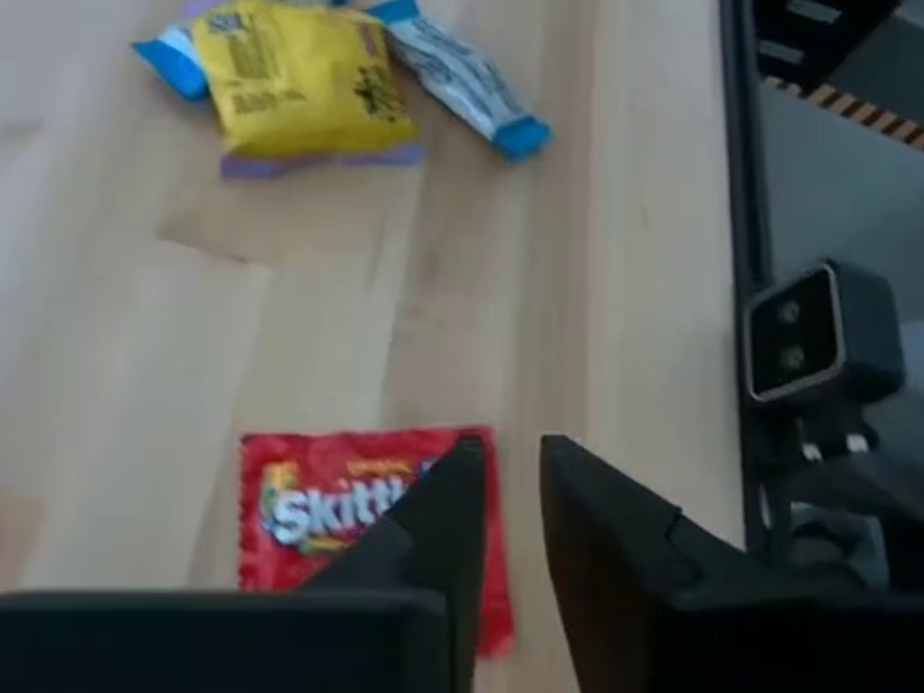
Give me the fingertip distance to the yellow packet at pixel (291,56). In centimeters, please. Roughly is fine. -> 19
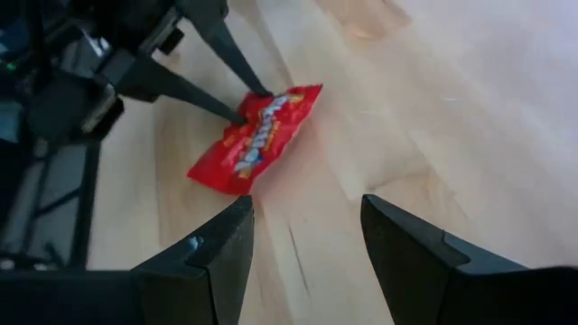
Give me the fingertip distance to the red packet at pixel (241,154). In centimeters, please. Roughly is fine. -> 9
